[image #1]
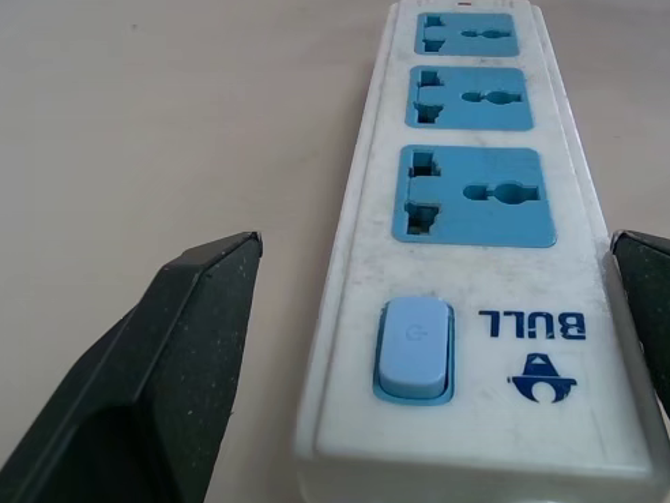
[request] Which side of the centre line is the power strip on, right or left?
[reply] Right.
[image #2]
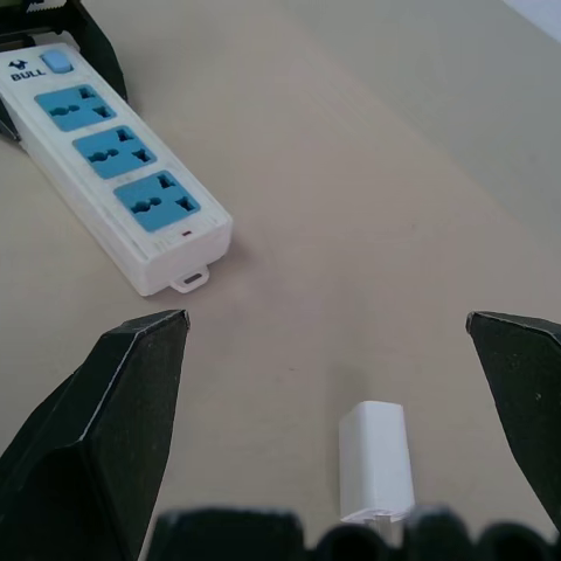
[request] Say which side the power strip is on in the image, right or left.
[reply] Left.
